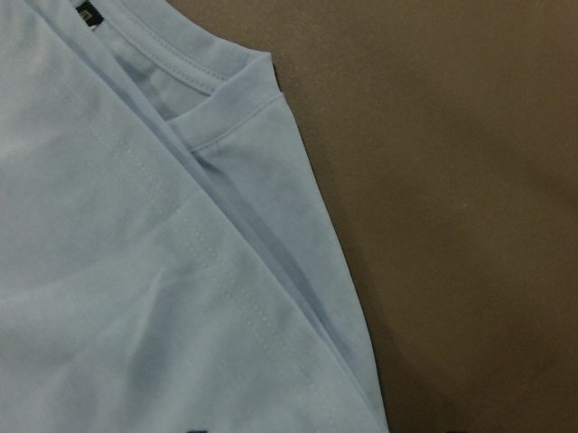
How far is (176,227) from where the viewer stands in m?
0.176

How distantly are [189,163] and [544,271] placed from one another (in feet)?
0.471

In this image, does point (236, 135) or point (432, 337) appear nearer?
point (432, 337)

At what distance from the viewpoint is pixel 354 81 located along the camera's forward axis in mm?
172

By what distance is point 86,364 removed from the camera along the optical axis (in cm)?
17.5

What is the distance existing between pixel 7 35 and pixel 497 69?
0.754 ft

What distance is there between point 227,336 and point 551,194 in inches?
5.23

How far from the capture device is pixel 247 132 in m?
0.177

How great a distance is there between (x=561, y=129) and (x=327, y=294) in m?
0.106

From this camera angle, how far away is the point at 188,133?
18.2cm

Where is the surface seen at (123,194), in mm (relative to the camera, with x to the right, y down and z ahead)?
(-73, -9, 183)

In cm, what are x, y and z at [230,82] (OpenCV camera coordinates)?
(-2.6, -5.8, 18.1)

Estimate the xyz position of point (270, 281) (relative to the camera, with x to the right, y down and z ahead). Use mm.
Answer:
(-8, 26, 165)

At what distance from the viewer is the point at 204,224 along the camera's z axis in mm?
173

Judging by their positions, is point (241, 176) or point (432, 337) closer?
point (432, 337)

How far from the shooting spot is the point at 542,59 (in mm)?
158

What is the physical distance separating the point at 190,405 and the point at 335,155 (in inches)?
4.53

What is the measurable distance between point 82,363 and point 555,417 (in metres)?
0.181

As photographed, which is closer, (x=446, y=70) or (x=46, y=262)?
(x=446, y=70)

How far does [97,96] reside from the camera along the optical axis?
0.634ft

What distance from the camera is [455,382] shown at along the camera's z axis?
0.149 m
